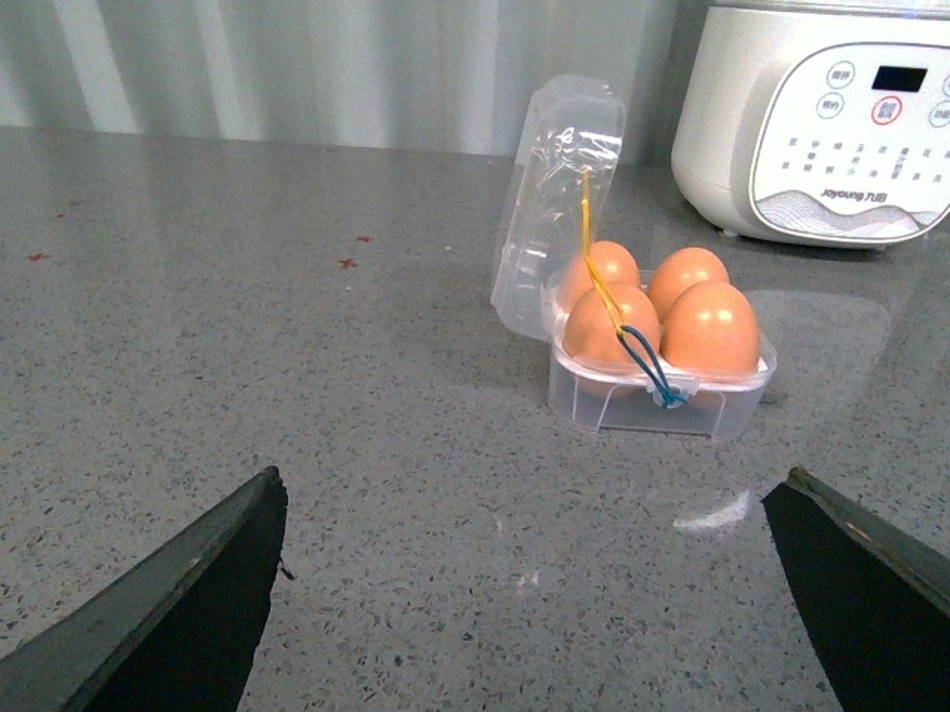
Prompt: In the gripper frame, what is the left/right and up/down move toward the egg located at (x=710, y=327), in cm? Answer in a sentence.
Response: It's 9 cm right and 4 cm down in the gripper's frame.

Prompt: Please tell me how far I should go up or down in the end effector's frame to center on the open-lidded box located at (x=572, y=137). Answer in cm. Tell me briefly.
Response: Move 3 cm up.

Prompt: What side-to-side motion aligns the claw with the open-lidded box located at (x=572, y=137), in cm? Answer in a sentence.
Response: The side-to-side move that centers the gripper on the open-lidded box located at (x=572, y=137) is 3 cm right.

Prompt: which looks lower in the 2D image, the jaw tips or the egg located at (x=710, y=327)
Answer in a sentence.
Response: The jaw tips are lower in the 2D image.

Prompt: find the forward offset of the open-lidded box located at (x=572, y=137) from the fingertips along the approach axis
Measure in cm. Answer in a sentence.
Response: The forward distance from the fingertips along the approach axis to the open-lidded box located at (x=572, y=137) is 17 cm.

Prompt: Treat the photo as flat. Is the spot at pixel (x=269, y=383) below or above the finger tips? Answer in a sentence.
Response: The spot at pixel (x=269, y=383) appears above the finger tips in the photo.

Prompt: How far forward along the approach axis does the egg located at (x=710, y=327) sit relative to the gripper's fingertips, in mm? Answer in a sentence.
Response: The axial distance from the jaws to the egg located at (x=710, y=327) is 147 mm.

